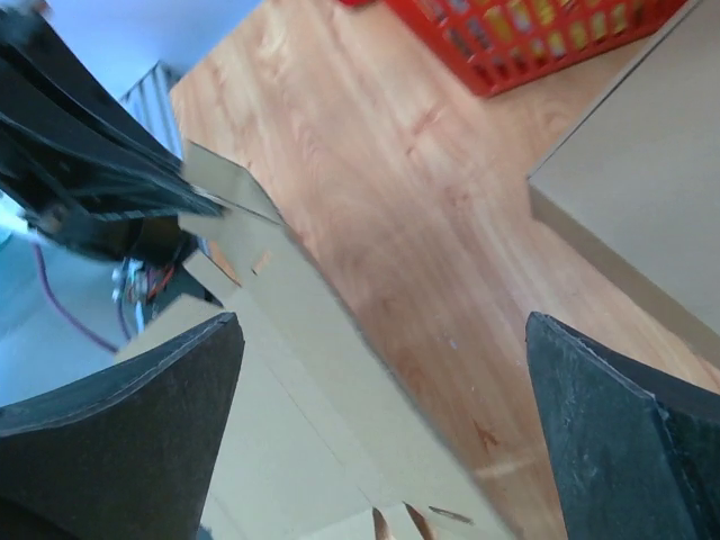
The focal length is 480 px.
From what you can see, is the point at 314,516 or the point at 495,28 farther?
the point at 314,516

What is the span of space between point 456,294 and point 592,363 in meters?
0.297

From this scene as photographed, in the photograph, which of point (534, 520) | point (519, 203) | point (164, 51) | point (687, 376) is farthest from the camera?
point (164, 51)

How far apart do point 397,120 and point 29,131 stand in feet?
1.044

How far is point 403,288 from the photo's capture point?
1.380 feet

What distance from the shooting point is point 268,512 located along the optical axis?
0.419 meters

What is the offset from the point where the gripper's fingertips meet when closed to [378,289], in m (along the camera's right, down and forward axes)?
(0.016, 0.000, 0.284)

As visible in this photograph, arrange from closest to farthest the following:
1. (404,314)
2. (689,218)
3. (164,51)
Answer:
(689,218), (404,314), (164,51)

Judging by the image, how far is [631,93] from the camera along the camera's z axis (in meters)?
0.295

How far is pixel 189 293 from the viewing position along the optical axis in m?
0.547

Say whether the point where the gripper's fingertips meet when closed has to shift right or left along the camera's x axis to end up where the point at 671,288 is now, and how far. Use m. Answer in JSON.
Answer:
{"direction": "right", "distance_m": 0.173}

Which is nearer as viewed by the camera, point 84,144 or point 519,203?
point 84,144

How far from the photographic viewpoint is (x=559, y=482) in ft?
0.390

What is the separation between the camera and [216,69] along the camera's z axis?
0.646 m

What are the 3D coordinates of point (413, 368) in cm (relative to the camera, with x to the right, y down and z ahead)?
(4.5, 8.1, 39.7)

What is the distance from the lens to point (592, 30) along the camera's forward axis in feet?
1.123

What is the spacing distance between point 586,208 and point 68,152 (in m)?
0.288

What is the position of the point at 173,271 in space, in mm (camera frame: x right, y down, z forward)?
(-216, 2, 571)

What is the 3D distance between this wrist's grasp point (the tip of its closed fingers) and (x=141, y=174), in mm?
168

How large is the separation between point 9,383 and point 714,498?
86.4 cm

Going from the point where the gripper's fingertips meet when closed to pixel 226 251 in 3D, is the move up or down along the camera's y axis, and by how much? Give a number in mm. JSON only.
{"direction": "up", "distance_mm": 28}

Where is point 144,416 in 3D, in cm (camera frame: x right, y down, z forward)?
(-4.1, 2.8, 9.3)

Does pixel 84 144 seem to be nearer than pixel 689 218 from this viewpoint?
Yes

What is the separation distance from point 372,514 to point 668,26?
0.405 m

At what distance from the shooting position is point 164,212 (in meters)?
0.288

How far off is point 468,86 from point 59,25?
0.563 m

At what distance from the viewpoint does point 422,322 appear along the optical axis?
40.4cm
